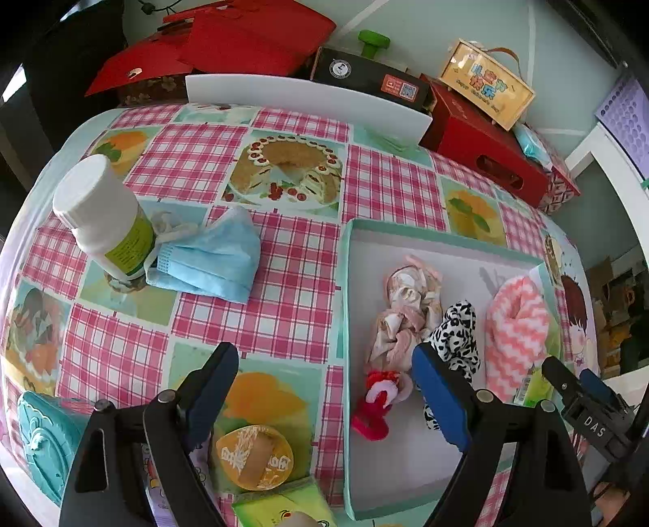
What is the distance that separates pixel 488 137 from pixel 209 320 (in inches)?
20.70

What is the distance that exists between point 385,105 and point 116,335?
43.3 cm

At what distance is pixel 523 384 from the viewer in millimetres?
182

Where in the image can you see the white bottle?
[101,214]

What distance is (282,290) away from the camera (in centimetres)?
19.4

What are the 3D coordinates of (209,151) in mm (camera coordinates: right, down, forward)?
(-128, -144, 234)

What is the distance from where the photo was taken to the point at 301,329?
0.607ft

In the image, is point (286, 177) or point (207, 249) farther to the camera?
point (286, 177)

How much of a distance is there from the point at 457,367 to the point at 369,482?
0.371 ft

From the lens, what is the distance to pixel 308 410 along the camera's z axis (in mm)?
162

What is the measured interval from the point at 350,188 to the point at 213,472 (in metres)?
0.288

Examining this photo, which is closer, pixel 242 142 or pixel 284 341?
pixel 284 341

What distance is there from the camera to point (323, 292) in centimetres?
19.9

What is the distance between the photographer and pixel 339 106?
30.9 centimetres

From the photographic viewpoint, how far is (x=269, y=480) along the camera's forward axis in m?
0.123

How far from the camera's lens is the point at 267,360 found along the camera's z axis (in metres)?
0.171

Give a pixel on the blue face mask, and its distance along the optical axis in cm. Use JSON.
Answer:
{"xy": [211, 259], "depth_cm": 16.8}

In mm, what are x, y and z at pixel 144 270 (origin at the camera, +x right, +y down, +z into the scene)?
(-149, -6, 169)

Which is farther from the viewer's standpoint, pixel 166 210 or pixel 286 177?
pixel 286 177
